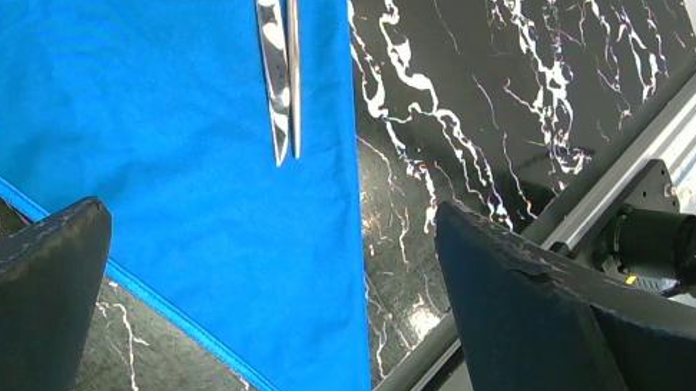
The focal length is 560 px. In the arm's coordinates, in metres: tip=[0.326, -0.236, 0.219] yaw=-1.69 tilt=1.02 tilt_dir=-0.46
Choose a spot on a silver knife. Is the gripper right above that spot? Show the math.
Silver knife: pixel (272, 37)
Going straight down, the gripper lands at: (114, 190)
Error right in the image ≈ 0.100 m
Error up in the image ≈ 0.103 m
Image right, in the arm's axes = (cos(yaw), sin(yaw)) = (cos(-1.69), sin(-1.69)) = (-0.119, -0.993)
Image up, in the arm's axes = (-sin(yaw), cos(yaw)) = (0.993, -0.119)
Move = error right × image right + error up × image up = 0.100 × (-0.119, -0.993) + 0.103 × (0.993, -0.119) = (0.090, -0.112) m
Target = tip + move = (0.326, -0.236) + (0.090, -0.112) = (0.416, -0.348) m
Distance to move = √(0.090² + (-0.112)²) = 0.144 m
Lined up (within 0.02 m)? 0.144 ≥ 0.02, so no
